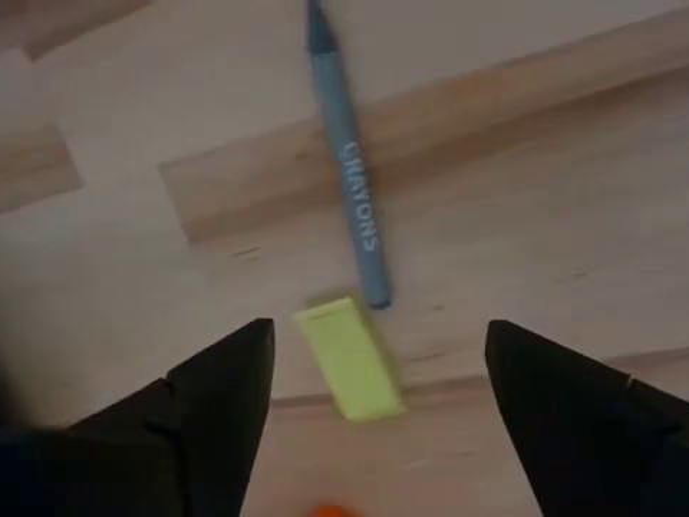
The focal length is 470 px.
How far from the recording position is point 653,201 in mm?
125

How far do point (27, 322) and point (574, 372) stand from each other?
20.1cm

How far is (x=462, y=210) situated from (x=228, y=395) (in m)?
0.089

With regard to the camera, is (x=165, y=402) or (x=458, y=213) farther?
(x=458, y=213)

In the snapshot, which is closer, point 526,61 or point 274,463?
point 526,61

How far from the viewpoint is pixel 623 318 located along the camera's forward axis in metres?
0.139

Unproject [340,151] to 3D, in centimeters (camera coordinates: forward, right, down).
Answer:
(13.3, -0.1, -3.1)

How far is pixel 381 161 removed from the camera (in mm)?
136

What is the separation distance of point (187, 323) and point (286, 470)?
0.074 metres

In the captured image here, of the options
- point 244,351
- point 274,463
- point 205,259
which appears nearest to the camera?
point 244,351

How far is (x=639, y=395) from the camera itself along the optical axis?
6.8 cm

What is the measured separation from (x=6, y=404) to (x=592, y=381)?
24.0 cm

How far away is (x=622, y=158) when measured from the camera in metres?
0.123

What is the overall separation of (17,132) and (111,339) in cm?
8.1

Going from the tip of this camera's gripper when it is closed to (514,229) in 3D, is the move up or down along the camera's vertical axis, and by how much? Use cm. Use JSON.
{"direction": "up", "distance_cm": 2.9}

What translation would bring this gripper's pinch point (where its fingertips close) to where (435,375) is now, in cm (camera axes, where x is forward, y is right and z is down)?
(5.0, 2.1, 2.0)

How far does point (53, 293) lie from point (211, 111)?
10.1 cm

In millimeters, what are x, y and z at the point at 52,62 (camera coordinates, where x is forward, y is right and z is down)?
(144, -91, -61)

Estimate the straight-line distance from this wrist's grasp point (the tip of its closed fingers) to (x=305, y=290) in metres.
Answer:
0.053

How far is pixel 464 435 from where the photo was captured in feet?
0.546

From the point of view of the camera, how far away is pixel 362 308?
0.155 meters

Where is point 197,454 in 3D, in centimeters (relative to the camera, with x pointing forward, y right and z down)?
(6.4, -2.0, 2.7)

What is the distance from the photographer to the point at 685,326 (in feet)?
0.447

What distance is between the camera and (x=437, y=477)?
0.176 metres

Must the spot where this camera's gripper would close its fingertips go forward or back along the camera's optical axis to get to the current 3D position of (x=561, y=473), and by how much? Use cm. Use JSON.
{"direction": "back", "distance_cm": 3.3}

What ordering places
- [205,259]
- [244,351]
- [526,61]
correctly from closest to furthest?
[244,351] < [526,61] < [205,259]

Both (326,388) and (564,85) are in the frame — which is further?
(326,388)
